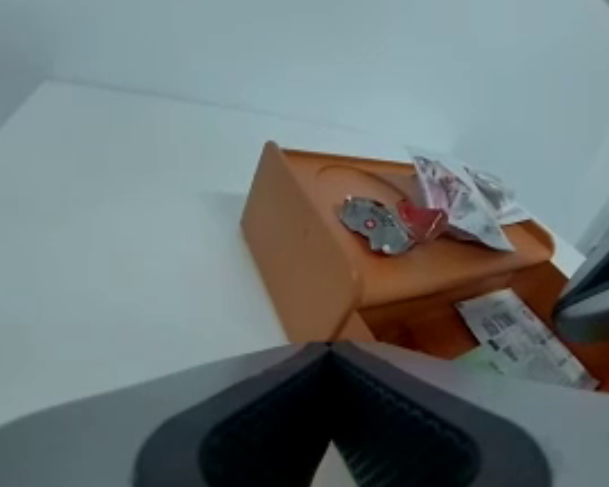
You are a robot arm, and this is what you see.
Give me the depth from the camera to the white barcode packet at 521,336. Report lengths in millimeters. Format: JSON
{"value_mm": 261}
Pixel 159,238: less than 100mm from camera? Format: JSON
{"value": false}
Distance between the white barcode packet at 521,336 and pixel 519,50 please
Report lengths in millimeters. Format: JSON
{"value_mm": 714}
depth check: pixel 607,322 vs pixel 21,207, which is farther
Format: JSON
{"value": "pixel 21,207"}
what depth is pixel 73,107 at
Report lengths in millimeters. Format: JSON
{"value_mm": 346}
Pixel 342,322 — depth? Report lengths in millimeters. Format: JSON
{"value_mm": 172}
